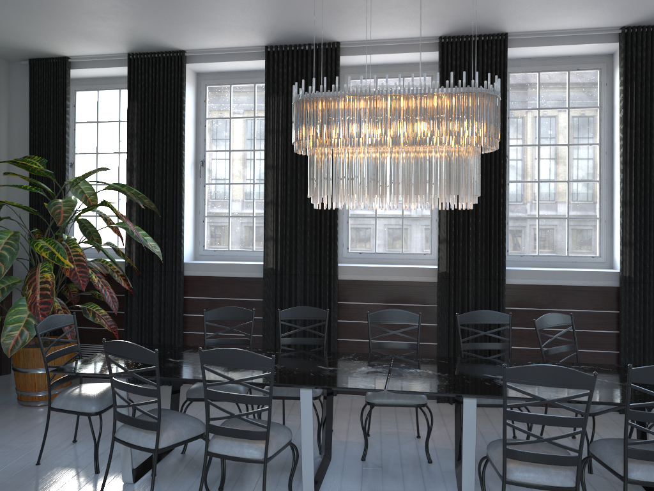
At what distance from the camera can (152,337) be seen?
5.59 meters

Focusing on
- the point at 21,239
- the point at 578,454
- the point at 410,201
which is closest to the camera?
the point at 578,454

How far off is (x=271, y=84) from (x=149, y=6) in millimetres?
1326

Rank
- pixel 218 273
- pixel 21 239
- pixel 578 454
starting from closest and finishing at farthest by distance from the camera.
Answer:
pixel 578 454 → pixel 218 273 → pixel 21 239

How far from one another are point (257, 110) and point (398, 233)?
1.93 metres

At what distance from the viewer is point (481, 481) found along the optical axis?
9.93 ft

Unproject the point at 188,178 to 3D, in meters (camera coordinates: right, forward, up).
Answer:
(-1.43, 5.84, 0.46)

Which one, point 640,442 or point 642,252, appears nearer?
point 640,442

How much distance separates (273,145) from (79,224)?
2.03 m

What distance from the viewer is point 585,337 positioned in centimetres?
494

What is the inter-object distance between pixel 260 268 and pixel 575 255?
117 inches

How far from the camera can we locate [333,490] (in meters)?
3.38

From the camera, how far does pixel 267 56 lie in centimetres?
542

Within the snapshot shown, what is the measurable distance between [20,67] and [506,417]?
233 inches

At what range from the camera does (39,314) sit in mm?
4245

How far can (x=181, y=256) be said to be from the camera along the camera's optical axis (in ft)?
18.3

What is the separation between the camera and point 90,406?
3.60m

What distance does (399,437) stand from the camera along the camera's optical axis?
4.24 metres

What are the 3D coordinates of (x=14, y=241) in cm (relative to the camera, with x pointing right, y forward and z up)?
(-254, 459, -15)

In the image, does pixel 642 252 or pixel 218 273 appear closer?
pixel 642 252

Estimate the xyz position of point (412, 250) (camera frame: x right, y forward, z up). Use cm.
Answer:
(85, 558, -28)

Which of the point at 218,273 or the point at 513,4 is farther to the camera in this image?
the point at 218,273

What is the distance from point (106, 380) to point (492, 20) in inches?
197
